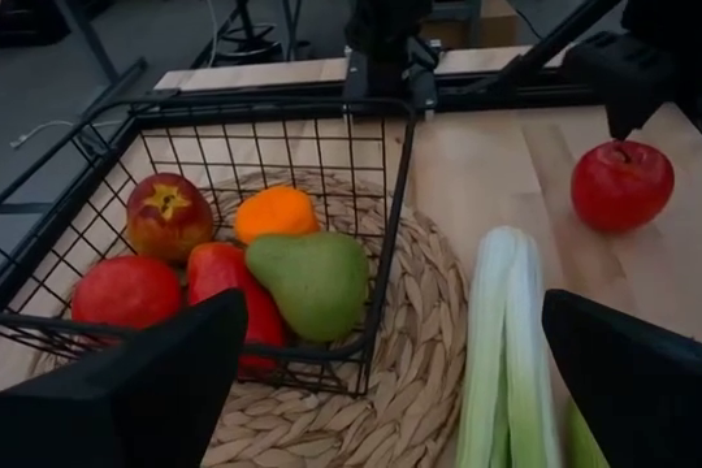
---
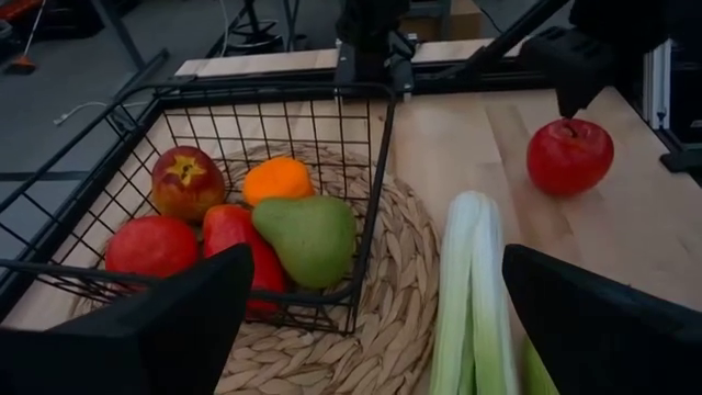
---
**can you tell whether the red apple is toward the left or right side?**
right

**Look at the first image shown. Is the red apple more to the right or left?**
right

